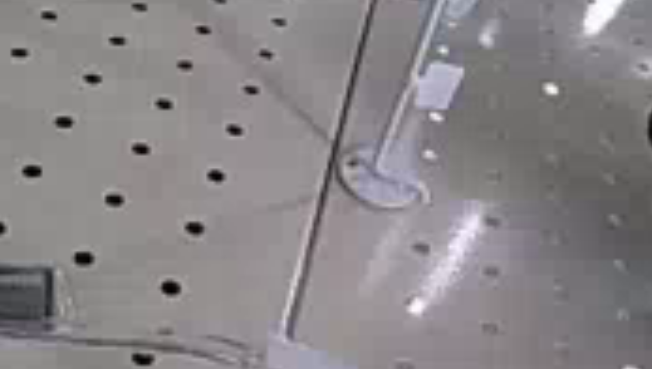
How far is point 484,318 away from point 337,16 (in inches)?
7.30

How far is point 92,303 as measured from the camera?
246mm

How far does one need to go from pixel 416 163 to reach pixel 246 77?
0.08 metres

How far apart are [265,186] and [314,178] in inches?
0.87

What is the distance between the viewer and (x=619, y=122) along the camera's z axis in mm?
425

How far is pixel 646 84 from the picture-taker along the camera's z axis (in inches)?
18.31

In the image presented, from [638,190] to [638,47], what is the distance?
0.15 meters

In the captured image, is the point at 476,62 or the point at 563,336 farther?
the point at 476,62

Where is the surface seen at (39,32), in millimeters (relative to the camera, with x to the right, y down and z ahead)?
(-114, -60, 333)

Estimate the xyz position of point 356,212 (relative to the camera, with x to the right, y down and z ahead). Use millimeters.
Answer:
(11, 12, 313)

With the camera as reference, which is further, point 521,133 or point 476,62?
point 476,62

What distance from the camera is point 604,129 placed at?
415 millimetres

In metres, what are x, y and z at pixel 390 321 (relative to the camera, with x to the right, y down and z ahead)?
(0.022, 0.048, 0.277)

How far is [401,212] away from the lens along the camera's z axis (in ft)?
1.05

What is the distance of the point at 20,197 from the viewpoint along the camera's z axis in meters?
0.27

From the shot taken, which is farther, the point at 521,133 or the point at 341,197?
the point at 521,133

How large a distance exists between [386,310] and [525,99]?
175mm

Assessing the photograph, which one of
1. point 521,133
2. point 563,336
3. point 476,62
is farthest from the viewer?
point 476,62

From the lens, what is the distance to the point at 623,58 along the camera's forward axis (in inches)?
18.95

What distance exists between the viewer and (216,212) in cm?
29.0

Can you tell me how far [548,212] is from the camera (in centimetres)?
35.0

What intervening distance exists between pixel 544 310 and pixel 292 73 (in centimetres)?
15.0

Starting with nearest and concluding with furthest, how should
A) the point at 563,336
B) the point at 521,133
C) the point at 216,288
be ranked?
the point at 216,288 < the point at 563,336 < the point at 521,133
